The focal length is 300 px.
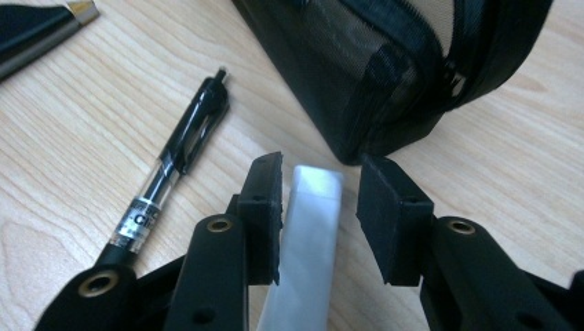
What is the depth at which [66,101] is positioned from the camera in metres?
0.150

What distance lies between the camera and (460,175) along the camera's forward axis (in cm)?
13.8

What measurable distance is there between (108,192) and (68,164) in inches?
1.00

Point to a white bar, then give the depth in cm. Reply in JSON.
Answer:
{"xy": [310, 228], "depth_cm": 9.3}

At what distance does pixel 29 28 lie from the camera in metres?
0.155

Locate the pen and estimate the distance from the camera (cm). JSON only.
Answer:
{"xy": [175, 162], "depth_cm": 12.7}

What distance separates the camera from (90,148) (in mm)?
139

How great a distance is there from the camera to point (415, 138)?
0.133 meters

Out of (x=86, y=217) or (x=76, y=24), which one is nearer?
(x=86, y=217)

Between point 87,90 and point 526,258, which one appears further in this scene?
point 87,90

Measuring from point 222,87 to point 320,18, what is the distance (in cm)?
6.4

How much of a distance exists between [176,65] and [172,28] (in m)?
0.030

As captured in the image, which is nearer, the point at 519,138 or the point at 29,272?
the point at 29,272

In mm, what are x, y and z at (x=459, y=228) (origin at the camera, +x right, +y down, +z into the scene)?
(39, 15, 69)

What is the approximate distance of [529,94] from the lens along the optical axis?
16.2 centimetres

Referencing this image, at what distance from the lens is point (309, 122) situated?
0.487 feet

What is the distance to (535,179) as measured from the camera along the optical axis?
0.138 m

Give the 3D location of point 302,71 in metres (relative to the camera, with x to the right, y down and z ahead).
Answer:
(0.005, -0.040, 0.127)

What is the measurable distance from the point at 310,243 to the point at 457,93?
64 mm
